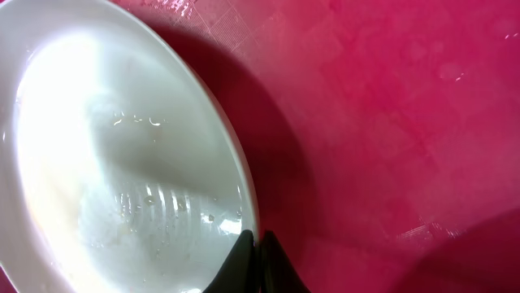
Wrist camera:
The gap between the jaw tips and the white plate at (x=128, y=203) is about 73 millimeters.
